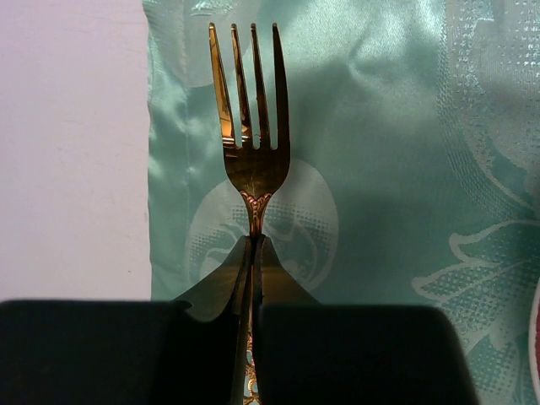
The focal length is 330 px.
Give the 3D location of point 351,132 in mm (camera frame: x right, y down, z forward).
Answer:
(35, -32, 141)

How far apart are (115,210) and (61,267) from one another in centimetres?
10.1

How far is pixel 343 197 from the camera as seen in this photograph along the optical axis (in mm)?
151

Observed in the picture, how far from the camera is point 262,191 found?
134 millimetres

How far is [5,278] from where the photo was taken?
327 millimetres

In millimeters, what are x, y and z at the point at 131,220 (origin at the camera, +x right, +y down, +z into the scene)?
(-94, 9, 223)

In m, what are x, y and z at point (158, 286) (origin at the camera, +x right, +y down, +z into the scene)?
(-0.077, 0.054, 0.227)

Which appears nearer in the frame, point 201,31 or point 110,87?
point 201,31

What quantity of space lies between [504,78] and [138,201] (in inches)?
7.84

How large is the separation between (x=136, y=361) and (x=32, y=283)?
35.4 cm

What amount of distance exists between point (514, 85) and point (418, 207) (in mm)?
54

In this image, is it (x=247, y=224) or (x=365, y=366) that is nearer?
(x=365, y=366)

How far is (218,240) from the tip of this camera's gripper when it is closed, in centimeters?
4.7

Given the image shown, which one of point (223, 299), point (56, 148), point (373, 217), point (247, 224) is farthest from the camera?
point (56, 148)

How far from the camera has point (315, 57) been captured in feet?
0.453

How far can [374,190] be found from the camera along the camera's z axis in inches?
5.67

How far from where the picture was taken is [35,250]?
0.288 meters

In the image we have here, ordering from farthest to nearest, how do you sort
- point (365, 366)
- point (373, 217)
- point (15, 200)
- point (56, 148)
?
point (15, 200) > point (56, 148) > point (373, 217) > point (365, 366)

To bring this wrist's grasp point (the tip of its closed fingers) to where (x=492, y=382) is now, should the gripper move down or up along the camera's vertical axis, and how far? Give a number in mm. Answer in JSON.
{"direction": "down", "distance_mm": 60}

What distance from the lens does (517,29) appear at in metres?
0.109

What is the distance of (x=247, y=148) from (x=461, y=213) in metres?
0.089

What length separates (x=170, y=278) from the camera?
0.218 meters

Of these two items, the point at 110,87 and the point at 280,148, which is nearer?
the point at 280,148

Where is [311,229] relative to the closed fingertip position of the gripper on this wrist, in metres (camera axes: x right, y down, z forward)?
(0.027, -0.006, 0.013)

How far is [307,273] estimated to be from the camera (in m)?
0.170

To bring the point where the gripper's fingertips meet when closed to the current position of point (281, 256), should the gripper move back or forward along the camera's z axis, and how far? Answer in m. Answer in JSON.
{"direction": "forward", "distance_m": 0.025}

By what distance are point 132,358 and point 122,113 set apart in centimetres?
19.7
